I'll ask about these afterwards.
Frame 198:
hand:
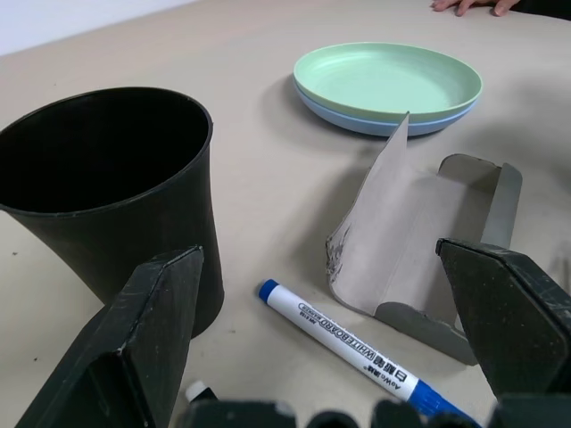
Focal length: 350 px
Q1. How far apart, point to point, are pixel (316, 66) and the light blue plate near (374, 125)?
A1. 14.4 cm

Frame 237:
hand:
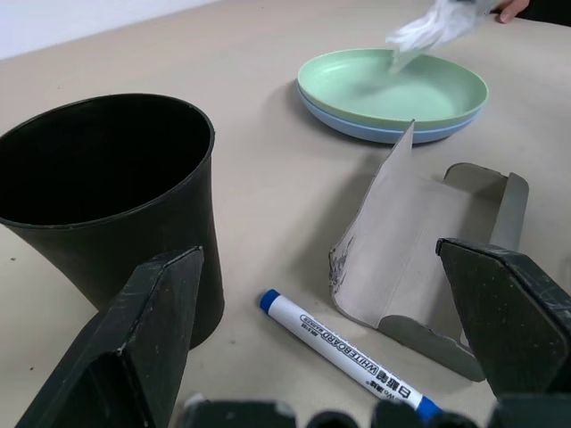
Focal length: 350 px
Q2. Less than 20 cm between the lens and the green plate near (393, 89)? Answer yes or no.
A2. no

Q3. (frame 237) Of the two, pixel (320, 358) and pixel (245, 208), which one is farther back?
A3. pixel (245, 208)

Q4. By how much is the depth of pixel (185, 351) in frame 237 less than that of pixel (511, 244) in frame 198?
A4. 16.0 cm

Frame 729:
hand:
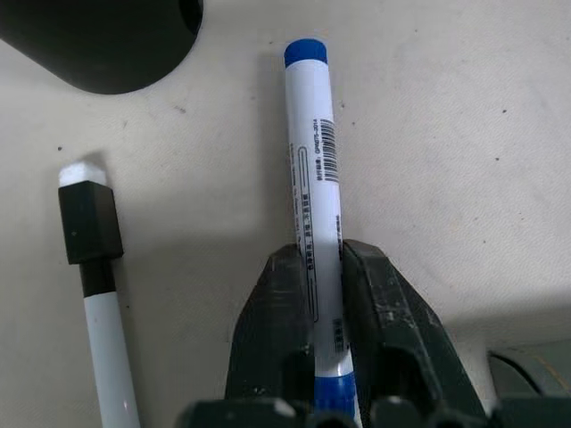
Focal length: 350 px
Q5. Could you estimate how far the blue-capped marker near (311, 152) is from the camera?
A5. 9.8 cm

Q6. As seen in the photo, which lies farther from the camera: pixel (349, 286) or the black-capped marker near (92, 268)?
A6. the black-capped marker near (92, 268)

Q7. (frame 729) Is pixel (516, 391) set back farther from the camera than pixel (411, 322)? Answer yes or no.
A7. yes

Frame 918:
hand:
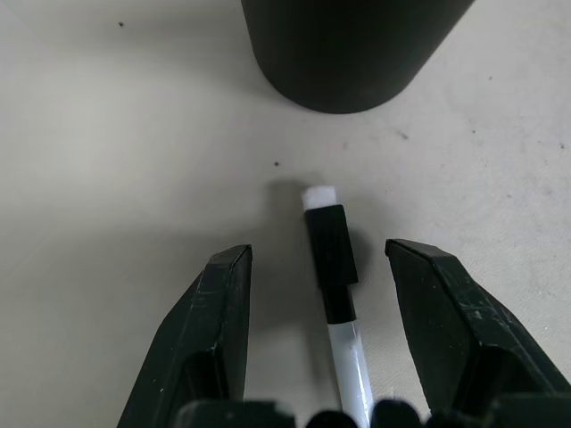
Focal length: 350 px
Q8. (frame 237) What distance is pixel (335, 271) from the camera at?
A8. 20.0 cm

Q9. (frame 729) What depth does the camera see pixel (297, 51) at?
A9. 10.3 cm

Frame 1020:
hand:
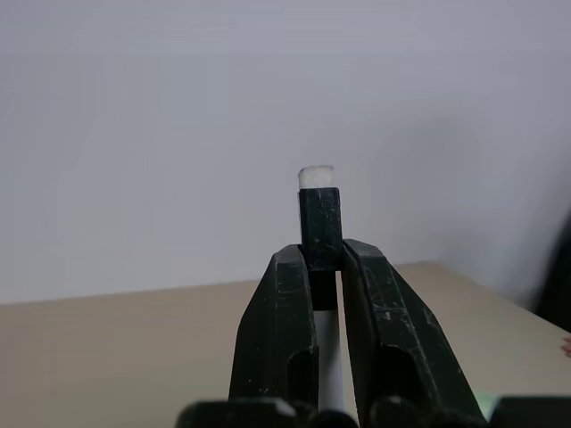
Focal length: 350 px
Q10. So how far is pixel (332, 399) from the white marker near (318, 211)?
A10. 5.3 cm

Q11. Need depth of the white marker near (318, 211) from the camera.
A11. 10.2 cm

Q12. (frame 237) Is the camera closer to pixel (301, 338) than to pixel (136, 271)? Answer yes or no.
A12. no

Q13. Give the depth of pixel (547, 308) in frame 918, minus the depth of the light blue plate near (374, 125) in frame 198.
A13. -19.2 cm

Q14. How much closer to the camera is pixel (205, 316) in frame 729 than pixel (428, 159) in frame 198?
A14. 19.5 cm

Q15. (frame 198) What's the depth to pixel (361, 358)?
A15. 18.3 cm

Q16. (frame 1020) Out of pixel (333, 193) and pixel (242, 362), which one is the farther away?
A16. pixel (333, 193)

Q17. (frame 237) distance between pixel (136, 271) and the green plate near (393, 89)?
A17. 38.9 cm

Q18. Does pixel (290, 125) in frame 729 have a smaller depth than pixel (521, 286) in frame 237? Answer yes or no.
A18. no

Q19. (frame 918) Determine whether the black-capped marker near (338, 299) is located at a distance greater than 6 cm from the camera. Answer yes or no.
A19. yes

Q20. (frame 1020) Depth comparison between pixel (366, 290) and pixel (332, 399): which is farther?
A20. pixel (332, 399)

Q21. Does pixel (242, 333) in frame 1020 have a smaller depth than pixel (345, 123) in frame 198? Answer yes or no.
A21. yes

